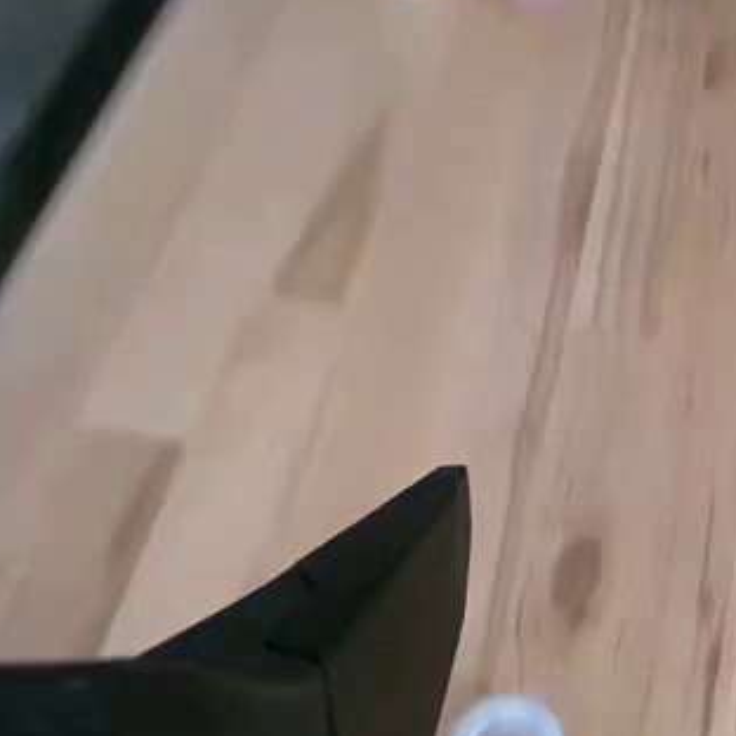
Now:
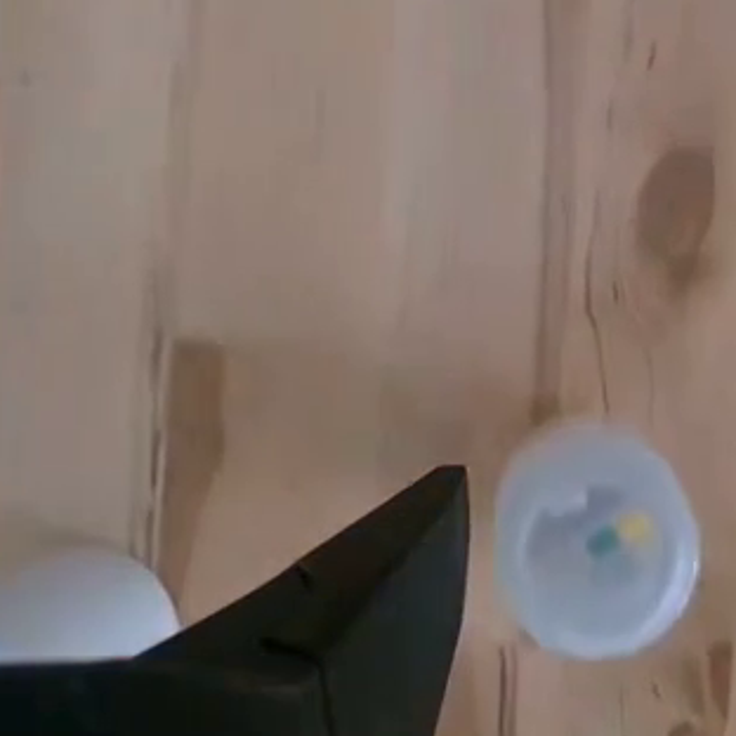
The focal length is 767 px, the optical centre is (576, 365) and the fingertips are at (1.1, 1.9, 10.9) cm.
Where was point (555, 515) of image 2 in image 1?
out of view
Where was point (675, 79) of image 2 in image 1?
[583, 501]
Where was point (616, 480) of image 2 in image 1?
out of view
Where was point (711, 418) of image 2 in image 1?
[586, 713]
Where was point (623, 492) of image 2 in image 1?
out of view
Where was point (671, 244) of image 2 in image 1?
[571, 597]
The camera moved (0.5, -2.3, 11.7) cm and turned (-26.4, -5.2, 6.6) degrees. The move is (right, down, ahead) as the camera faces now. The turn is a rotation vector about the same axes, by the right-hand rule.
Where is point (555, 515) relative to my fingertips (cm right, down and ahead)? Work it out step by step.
Same point in image 1: out of view, so can't triangulate
Depth: about 11.0 cm
Right of the camera = (x - centre x) * depth / focal length = (555 - 576) * 11.0 / 767 = -0.3 cm
Down from the camera = (y - centre y) * depth / focal length = (515 - 365) * 11.0 / 767 = 2.2 cm
Offset = (right, down, depth) - fingertips = (-0.3, 2.2, 11.0) - (1.1, 1.9, 10.9) = (-1.4, 0.3, 0.1) cm
If I closed now, would that point be between the fingertips? yes
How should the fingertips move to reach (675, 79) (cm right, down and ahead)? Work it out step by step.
Same point in image 1: (583, 501)
Lens distortion: small
With the camera's turn undone = (583, 501) rotated by (26.4, 5.2, -6.6) degrees = (650, 134)
Shift in y = 134 - 79 = 55 px
Pixels from centre = 134 - 365 = -231 px
Depth = (focal length * move down - pixels from centre * move ahead) / shift = (767 * (-2.3) - (-231) * 11.7) / 55 = (-1764.1 - (-2702.7)) / 55 = 938.6 / 55 = 17.1 cm
Right of the camera = (x - centre x) * depth / focal length = (675 - 576) * 17.1 / 767 = 2.2 cm
Down from the camera = (y - centre y) * depth / focal length = (79 - 365) * 17.1 / 767 = -6.4 cm
Offset = (right, down, depth) - fingertips = (2.2, -6.4, 17.1) - (1.1, 1.9, 10.9) = (1.1, -8.3, 6.2) cm
If I closed now, would that point be between the fingertips? no
